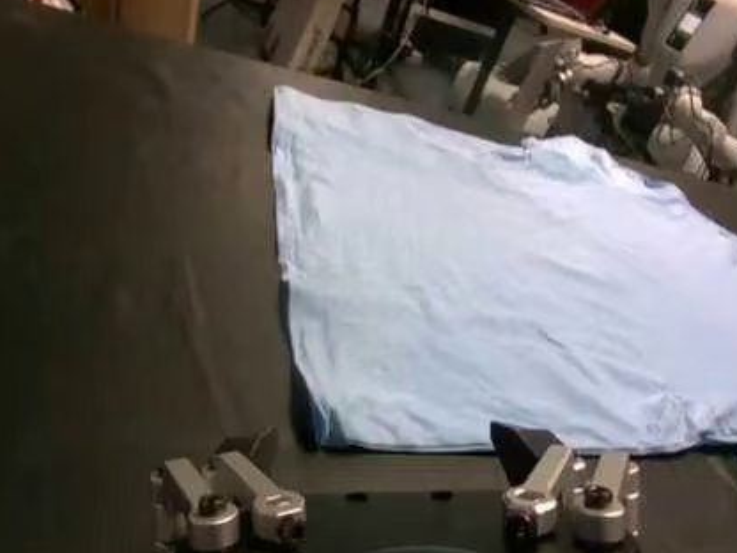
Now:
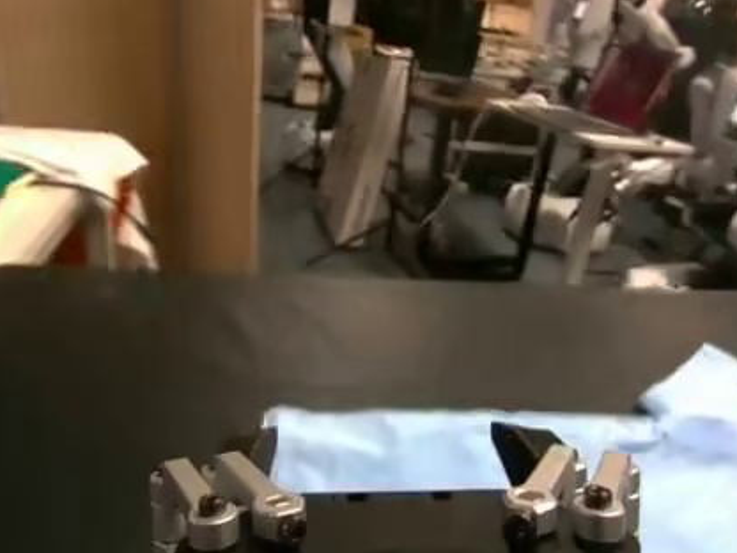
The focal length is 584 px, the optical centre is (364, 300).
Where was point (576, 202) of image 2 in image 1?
[518, 88]
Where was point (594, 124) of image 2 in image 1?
[551, 3]
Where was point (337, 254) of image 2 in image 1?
hidden
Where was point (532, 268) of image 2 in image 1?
hidden
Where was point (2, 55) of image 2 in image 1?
out of view
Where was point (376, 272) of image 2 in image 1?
hidden
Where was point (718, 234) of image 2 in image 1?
[640, 143]
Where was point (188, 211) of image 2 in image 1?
[120, 11]
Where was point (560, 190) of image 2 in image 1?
[507, 78]
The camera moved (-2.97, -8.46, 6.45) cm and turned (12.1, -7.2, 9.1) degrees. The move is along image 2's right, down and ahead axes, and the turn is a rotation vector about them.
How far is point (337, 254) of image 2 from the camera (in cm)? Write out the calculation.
Match in image 1: hidden, so can't triangulate
Estimated depth ≈ 275.0 cm
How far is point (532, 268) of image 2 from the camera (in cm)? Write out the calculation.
Match in image 1: hidden, so can't triangulate
Estimated depth ≈ 286.6 cm
